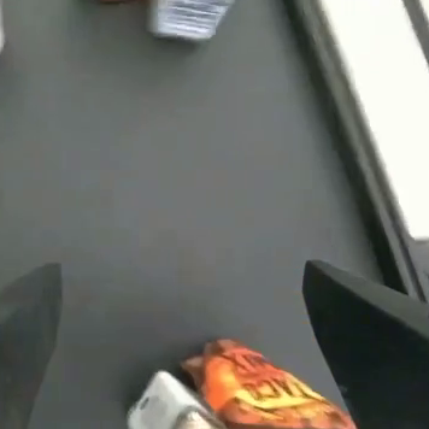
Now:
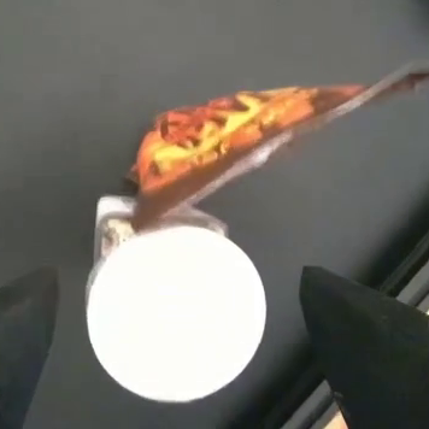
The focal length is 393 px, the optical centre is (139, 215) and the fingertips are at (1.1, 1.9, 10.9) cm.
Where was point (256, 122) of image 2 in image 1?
[298, 411]
